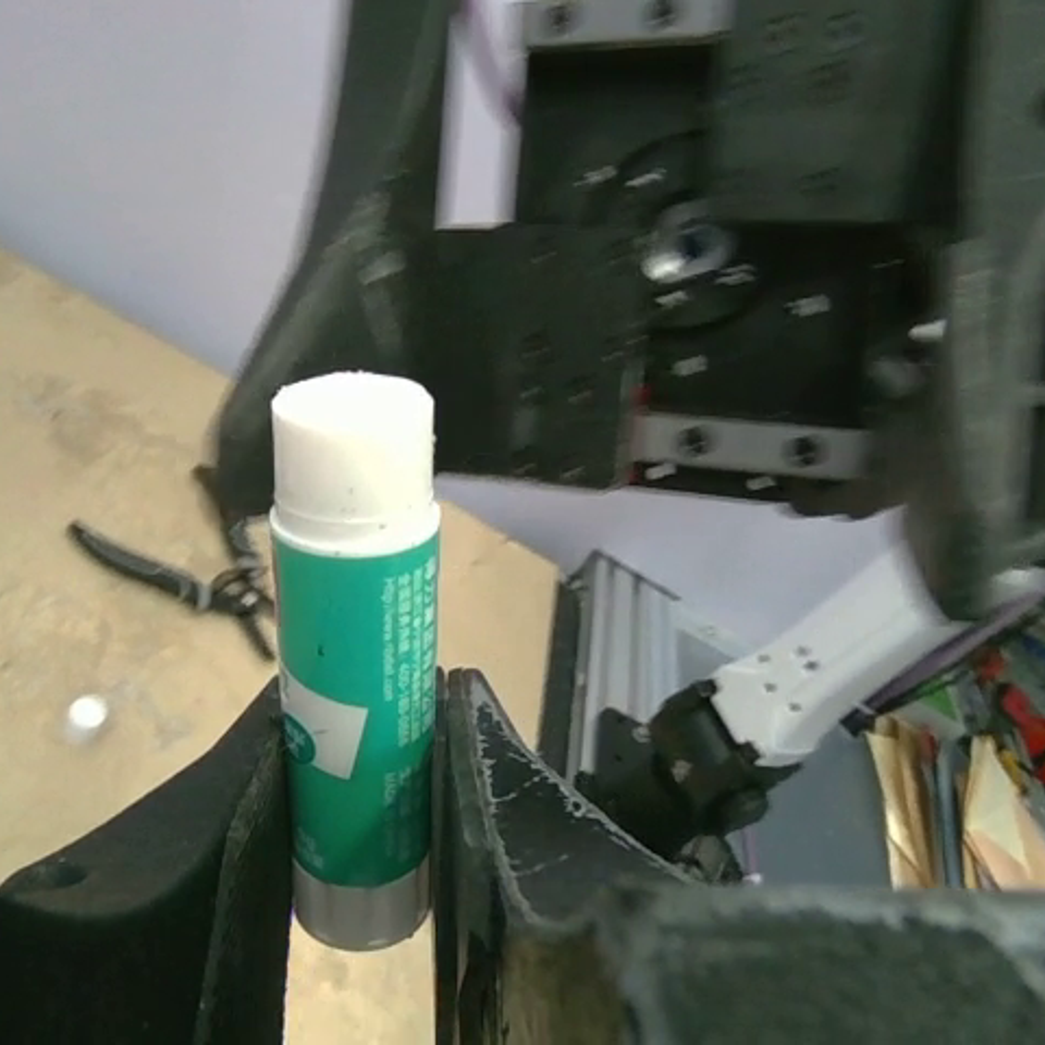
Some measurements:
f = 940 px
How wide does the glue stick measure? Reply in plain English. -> Approximately 18 mm.
